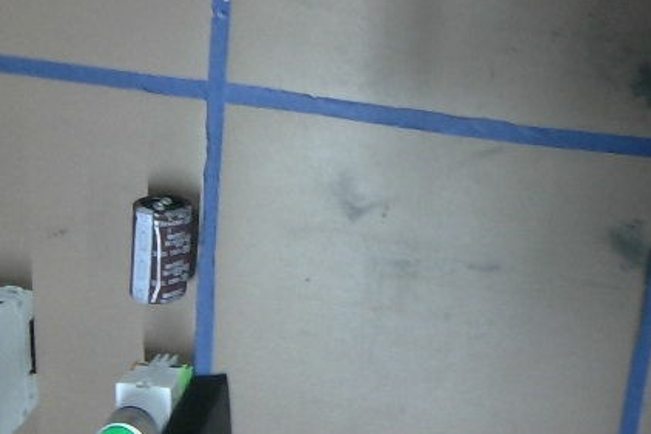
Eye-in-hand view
the capacitor at (161, 218) left or right of hand: left
range to the capacitor at (161, 218): 371 millimetres
